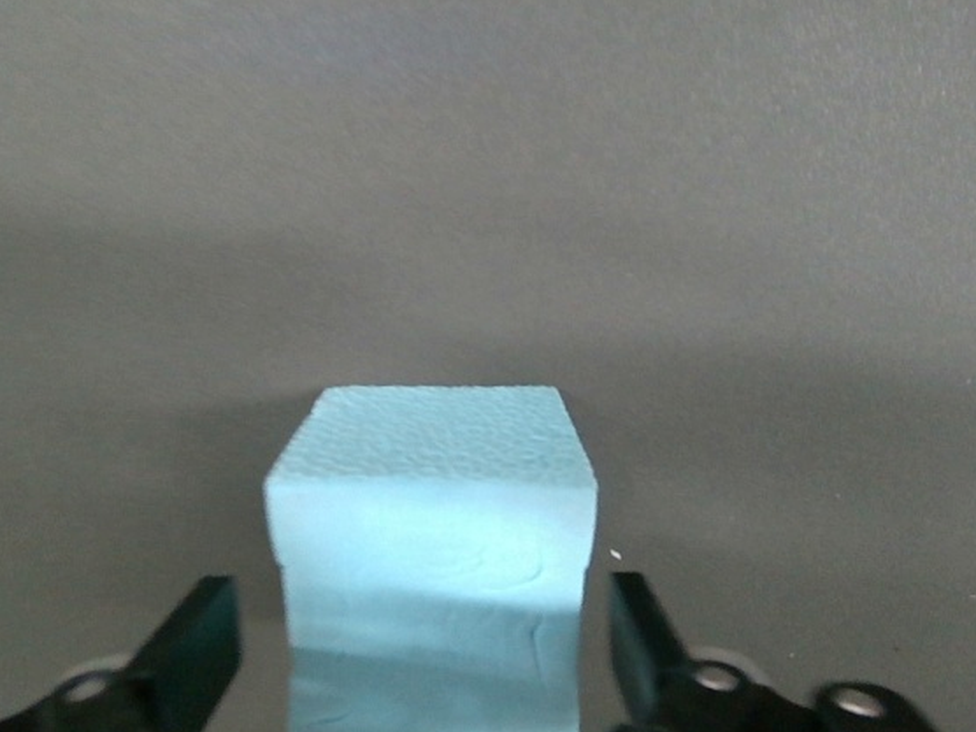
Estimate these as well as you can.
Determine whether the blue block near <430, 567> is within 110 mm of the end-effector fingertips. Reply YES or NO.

YES

